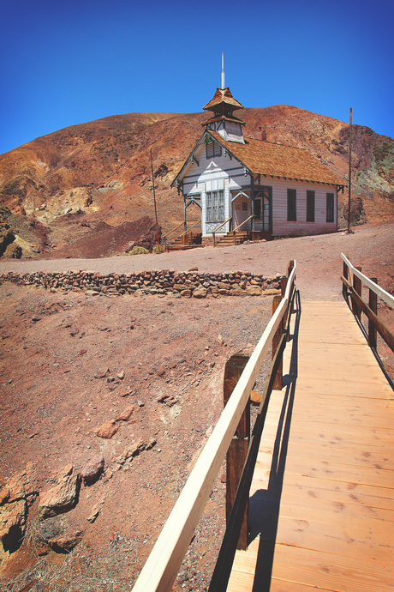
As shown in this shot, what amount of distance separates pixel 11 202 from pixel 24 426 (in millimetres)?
54078

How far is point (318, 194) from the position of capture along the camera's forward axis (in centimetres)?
2664

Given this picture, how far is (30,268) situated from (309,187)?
62.5 feet

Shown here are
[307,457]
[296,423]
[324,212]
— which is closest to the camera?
[307,457]

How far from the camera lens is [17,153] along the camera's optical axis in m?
68.6

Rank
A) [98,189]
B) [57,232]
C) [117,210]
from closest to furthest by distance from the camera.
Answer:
[57,232] → [117,210] → [98,189]

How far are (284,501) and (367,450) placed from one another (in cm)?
105

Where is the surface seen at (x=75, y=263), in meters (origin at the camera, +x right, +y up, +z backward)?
(-6.72, 1.78, -20.36)

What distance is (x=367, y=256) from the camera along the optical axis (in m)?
14.0

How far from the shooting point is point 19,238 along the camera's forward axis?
29.0 metres

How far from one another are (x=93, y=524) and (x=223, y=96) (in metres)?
27.3

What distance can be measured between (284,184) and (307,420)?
74.5 feet

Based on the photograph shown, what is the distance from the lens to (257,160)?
80.0 ft

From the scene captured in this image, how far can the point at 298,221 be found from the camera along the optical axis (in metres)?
25.3

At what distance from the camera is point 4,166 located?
217 ft

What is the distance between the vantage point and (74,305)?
42.0 ft

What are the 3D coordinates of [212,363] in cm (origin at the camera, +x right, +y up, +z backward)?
(34, -145, -792)

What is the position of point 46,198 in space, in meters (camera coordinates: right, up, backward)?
(-22.34, 14.45, -54.56)

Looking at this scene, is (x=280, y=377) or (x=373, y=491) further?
(x=280, y=377)

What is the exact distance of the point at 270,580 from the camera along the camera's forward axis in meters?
2.16

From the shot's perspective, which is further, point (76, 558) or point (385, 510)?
point (76, 558)

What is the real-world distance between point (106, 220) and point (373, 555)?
38350 millimetres

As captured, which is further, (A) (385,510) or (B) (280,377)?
(B) (280,377)
